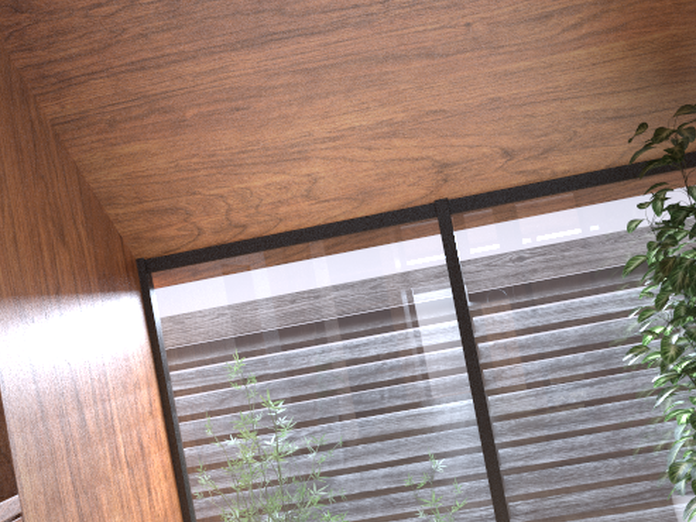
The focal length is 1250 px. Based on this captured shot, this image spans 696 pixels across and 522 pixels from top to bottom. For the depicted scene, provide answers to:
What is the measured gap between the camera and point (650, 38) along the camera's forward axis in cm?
409

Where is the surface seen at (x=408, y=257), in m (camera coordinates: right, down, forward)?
(0.23, -0.01, 4.76)

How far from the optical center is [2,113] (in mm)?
3654

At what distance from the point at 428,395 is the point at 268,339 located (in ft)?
2.11

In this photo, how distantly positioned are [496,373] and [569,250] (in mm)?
531

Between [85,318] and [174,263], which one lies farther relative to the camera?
[174,263]

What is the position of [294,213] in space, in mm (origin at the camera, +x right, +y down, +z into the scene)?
(-202, -177, 4691)

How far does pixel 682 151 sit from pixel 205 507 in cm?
221

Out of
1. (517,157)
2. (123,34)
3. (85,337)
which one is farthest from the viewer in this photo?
(517,157)

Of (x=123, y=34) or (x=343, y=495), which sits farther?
(x=343, y=495)

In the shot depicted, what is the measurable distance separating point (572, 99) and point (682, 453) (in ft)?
4.51

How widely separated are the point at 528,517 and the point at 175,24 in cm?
225

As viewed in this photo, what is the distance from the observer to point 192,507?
483cm

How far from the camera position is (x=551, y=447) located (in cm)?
470

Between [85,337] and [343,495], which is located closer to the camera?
[85,337]

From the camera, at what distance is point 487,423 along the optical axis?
469 cm

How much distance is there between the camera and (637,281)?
467cm

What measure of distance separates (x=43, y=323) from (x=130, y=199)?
0.94 metres

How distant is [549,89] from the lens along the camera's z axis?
425 centimetres

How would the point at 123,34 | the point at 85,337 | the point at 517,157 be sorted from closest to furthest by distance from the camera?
the point at 123,34
the point at 85,337
the point at 517,157

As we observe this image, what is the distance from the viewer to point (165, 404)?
481 cm

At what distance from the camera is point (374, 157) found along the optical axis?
4.45 m

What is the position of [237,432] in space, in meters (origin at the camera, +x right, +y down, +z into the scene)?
(-0.43, 0.66, 4.82)
